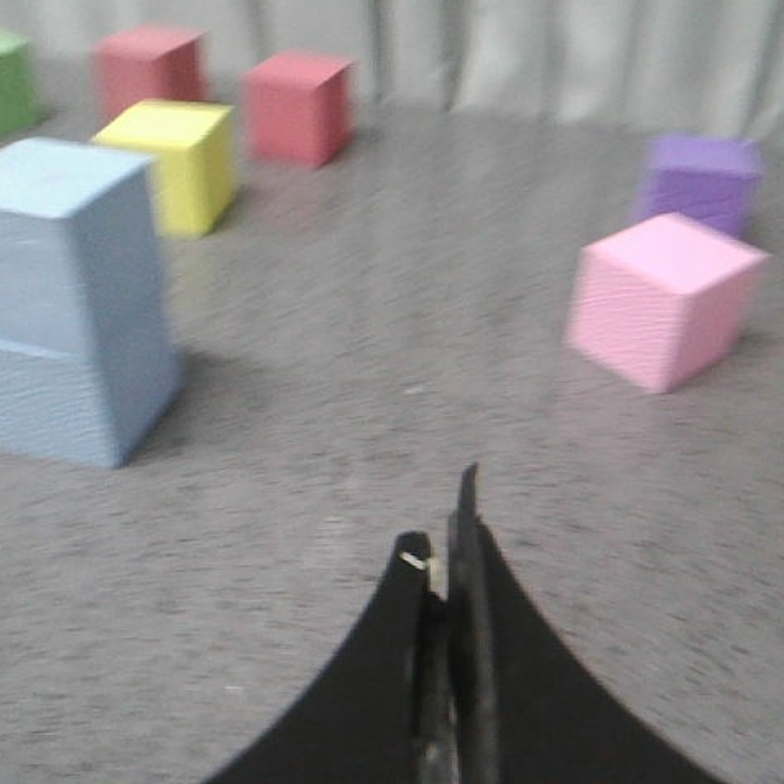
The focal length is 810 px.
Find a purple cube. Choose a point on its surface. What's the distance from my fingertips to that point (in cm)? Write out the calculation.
Where the fingertips would meet: at (451, 592), depth ≈ 11.7 cm
Purple cube: at (704, 179), depth ≈ 49.6 cm
Forward = object depth − fingertip depth = 49.6 − 11.7 = 37.9 cm
Right of the fingertips ≈ 16.4 cm
Down from the fingertips ≈ -14.8 cm
Straight-line distance = √(forward² + right² + down²) = √(37.9² + 16.4² + (-14.8)²) = 43.9 cm
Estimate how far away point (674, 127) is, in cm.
70.3
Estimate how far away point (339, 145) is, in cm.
64.7
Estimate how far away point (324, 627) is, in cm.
29.4
